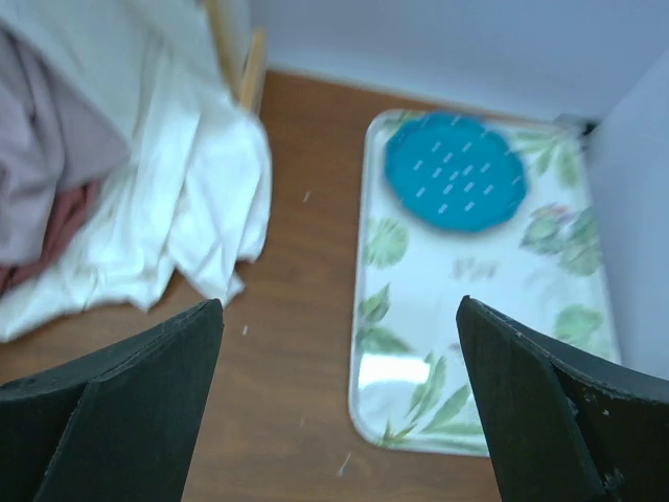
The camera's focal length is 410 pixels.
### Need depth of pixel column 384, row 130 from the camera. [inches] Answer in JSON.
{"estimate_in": 23.6}

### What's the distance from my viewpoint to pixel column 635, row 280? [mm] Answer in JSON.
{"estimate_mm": 490}

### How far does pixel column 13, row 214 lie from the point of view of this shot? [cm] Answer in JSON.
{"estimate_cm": 40.7}

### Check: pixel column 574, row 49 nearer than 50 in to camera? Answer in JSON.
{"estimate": true}

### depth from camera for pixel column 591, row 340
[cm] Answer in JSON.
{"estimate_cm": 49.0}

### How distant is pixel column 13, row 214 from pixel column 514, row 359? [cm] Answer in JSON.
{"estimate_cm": 48.7}

